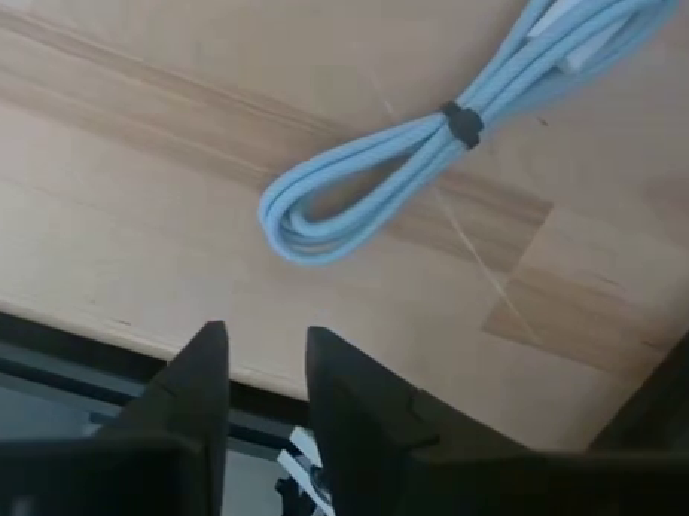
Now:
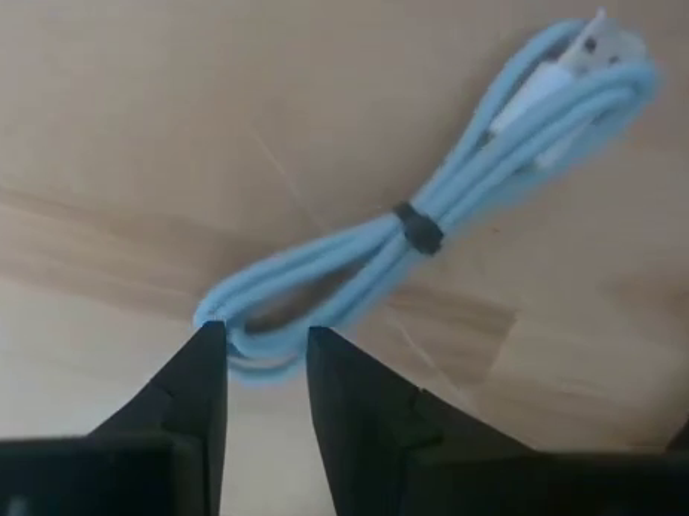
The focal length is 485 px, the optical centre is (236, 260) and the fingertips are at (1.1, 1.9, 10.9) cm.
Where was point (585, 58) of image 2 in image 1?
out of view
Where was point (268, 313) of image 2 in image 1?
[329, 194]
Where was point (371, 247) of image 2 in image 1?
[420, 139]
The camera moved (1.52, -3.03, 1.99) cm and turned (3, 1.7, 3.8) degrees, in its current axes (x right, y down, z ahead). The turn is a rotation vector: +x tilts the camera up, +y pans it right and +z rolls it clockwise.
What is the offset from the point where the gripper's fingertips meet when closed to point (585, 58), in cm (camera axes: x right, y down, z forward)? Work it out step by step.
Same point in image 1: out of view, so can't triangulate
Estimated depth ≈ 9.9 cm
Right of the camera = (x − centre x) × depth ÷ focal length = (585 − 236) × 9.9 ÷ 485 = 7.1 cm
Down from the camera = (y − centre y) × depth ÷ focal length = (58 − 260) × 9.9 ÷ 485 = -4.1 cm
Offset = (right, down, depth) − fingertips = (7.1, -4.1, 9.9) − (1.1, 1.9, 10.9) = (6.0, -6.0, -1.0) cm
Would the fingertips close on that exact spot? no
